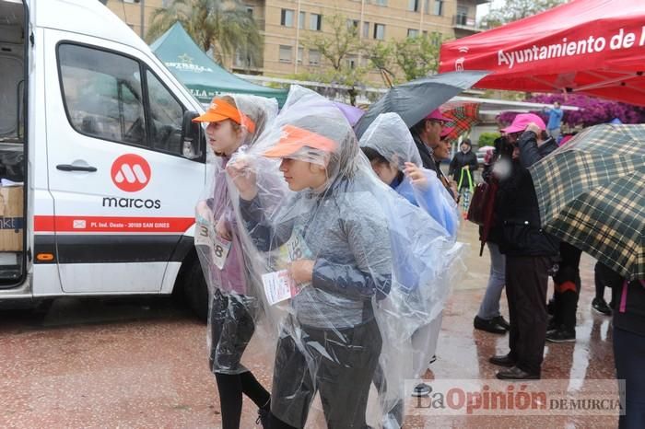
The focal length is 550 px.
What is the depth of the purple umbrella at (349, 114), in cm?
393.0
